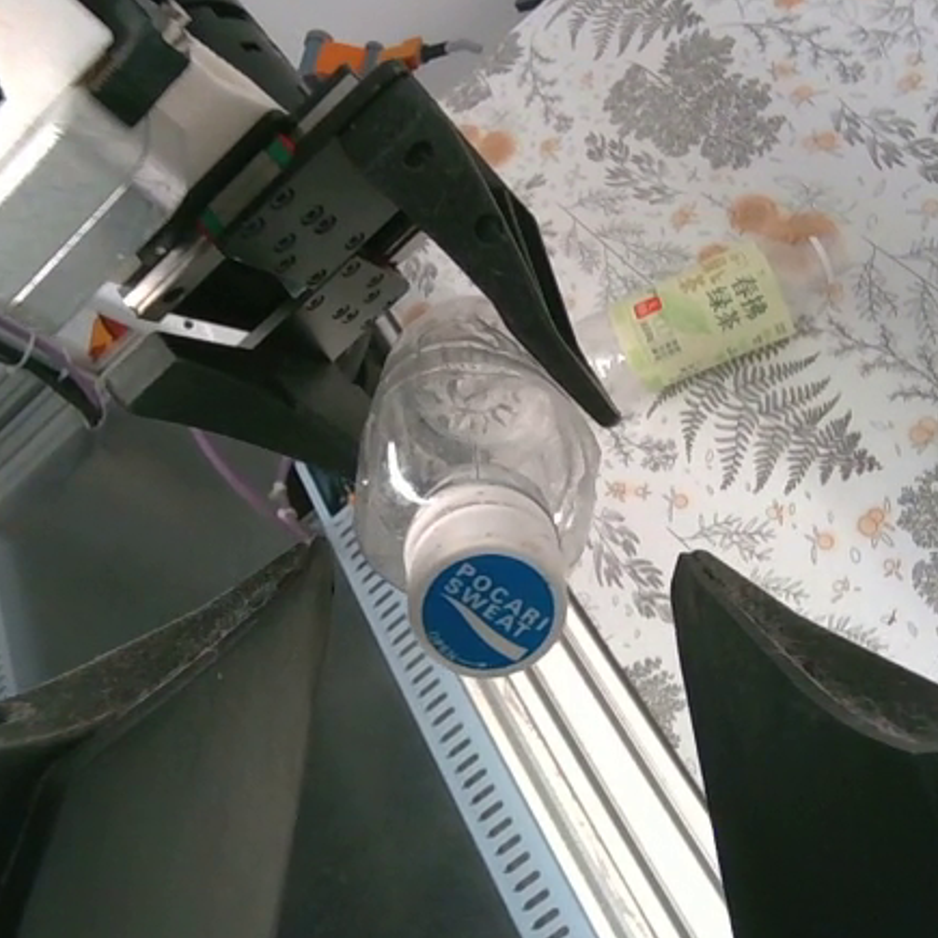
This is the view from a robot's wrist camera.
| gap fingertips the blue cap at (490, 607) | 10 millimetres |
